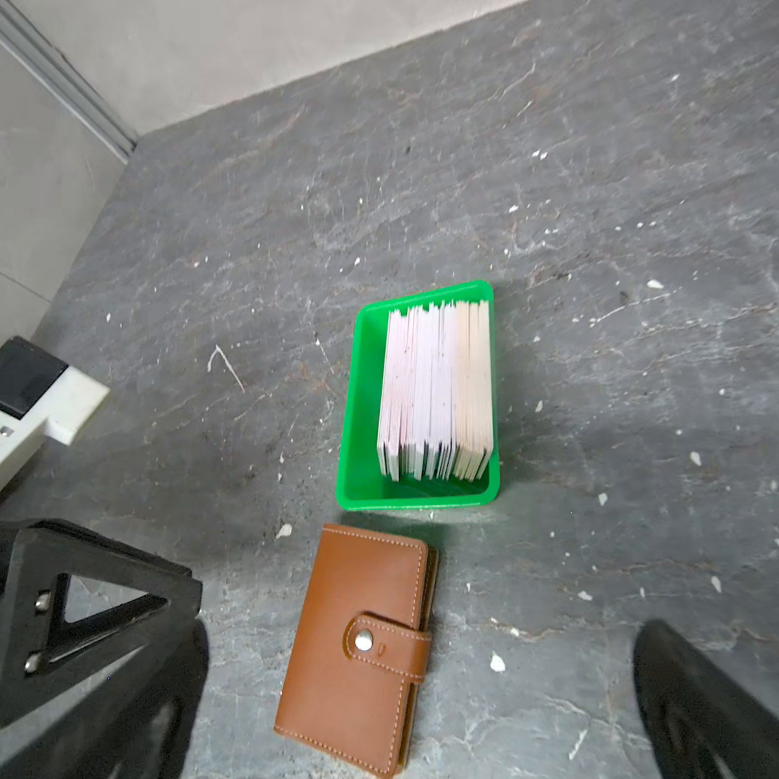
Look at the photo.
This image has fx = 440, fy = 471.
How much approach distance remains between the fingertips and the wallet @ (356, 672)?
8.3 cm

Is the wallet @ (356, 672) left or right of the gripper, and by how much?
3.3 cm to the left

